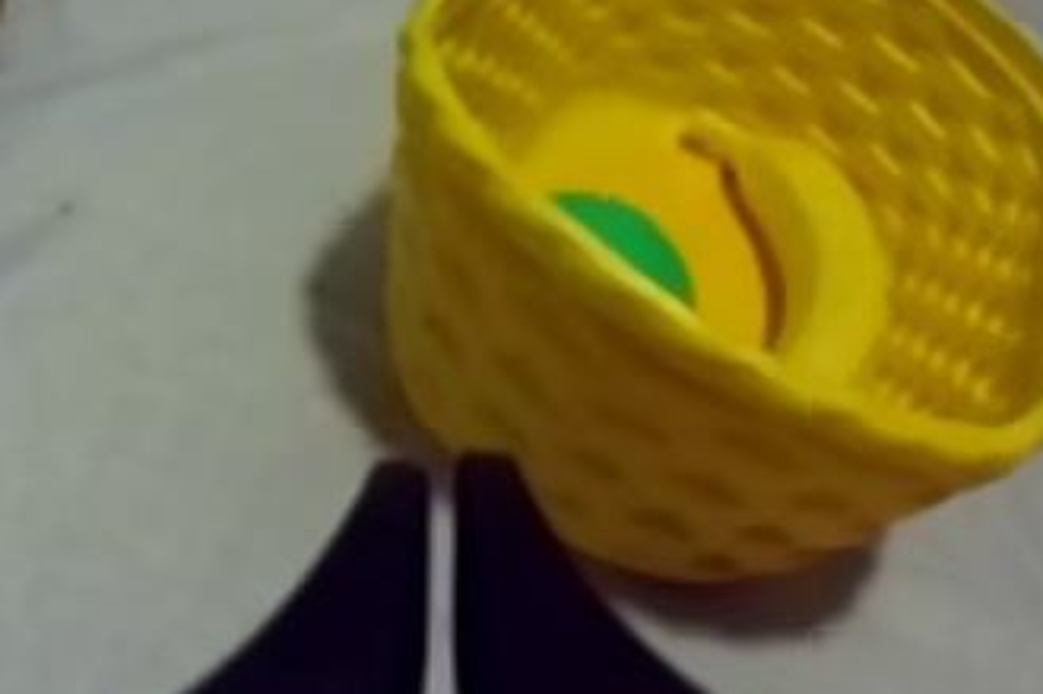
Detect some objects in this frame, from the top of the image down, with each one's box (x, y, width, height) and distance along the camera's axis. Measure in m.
- yellow toy banana: [688, 114, 203, 266]; 0.375 m
- green toy: [555, 193, 139, 114]; 0.388 m

